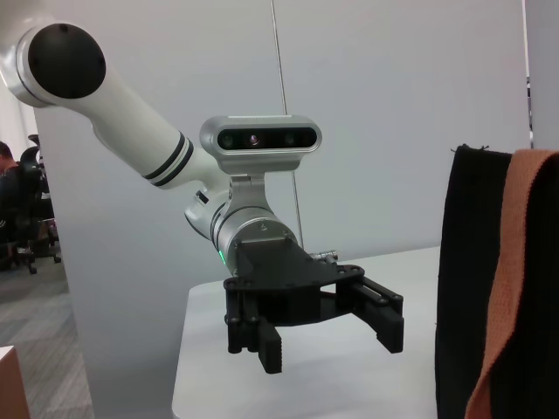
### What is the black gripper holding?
Nothing, its jaws are open and empty.

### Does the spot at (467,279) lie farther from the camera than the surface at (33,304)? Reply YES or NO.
NO

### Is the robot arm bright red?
No, it's white with black parts.

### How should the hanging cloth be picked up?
Pinch a fold or edge and lift gently.

